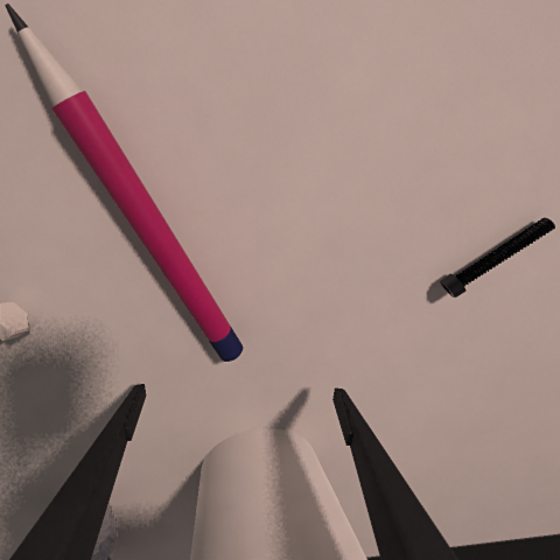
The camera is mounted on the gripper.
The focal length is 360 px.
approach-axis distance from the fingertips to the bolt at x=496, y=257	0.015 m.
the pen separation from fingertips	0.094 m.
sensor-to-point x=352, y=307 distance	0.154 m.
gripper-frame up/down to the bolt at x=496, y=257	Up 0.057 m.
the bolt at x=496, y=257 side-to-side offset from the fingertips	Right 0.101 m.
lateral correction for point x=352, y=307	Right.
alignment offset from the gripper's centerline to point x=389, y=231	Right 0.057 m and up 0.067 m.
